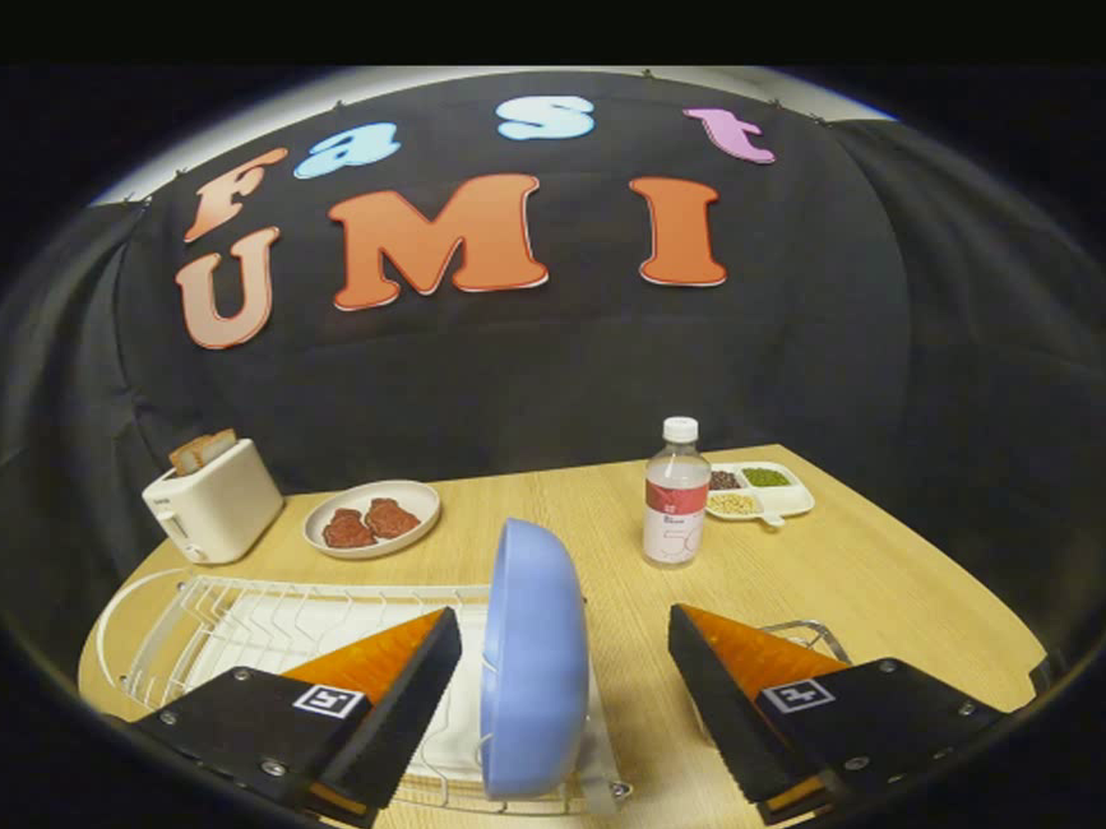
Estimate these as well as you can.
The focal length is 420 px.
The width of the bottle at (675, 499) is 2.3 in.
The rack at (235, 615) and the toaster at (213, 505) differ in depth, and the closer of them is the rack.
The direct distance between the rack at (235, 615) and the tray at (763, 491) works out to 26.4 in.
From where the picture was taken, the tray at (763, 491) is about 19.6 in away.
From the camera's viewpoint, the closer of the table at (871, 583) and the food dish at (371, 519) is the table.
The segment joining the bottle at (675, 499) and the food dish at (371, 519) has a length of 15.7 in.
